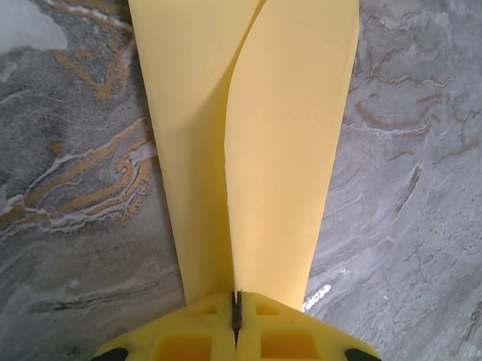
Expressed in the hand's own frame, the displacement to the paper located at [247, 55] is 0.2 centimetres right, 6.4 centimetres up and 2.2 centimetres forward.
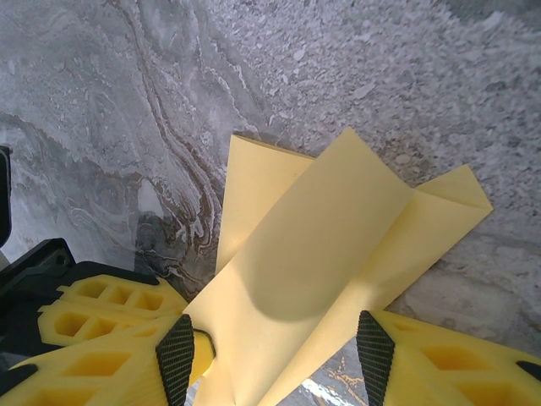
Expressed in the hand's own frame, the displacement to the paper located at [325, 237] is 1.4 centimetres right, 2.3 centimetres up and 1.2 centimetres forward.
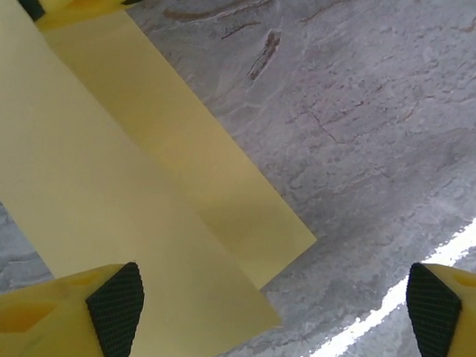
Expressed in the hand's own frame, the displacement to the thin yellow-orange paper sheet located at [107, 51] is 7.5 centimetres left, 4.4 centimetres up and 9.2 centimetres forward.
